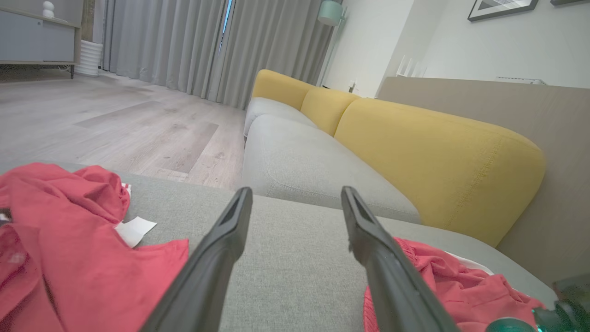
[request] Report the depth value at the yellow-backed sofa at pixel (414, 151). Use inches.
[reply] The yellow-backed sofa at pixel (414, 151) sits about 35.7 inches away.
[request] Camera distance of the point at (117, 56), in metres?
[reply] I'd say 2.840 metres.
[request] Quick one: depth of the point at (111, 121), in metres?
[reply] Close to 1.443 metres.
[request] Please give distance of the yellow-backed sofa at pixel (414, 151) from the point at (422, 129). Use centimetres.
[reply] 9.9 centimetres
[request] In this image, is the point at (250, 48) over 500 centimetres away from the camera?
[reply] No
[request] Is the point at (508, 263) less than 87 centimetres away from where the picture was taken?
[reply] Yes
